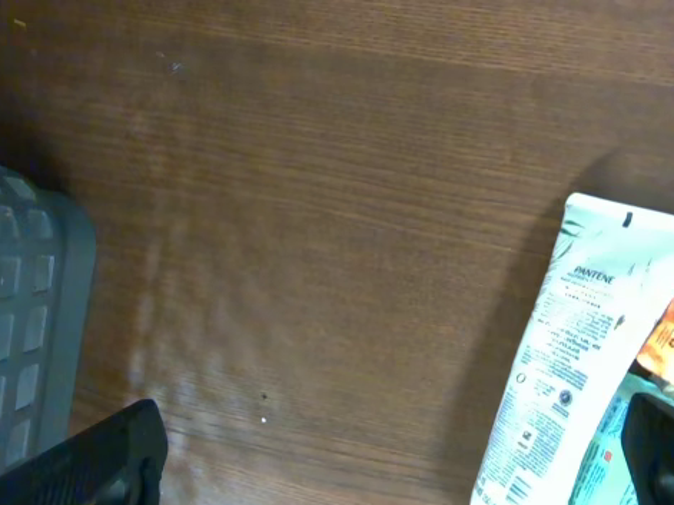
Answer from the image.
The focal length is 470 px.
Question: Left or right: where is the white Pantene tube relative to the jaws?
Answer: It's right for the white Pantene tube.

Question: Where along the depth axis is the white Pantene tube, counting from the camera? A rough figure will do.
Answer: It's roughly 23 centimeters from the lens.

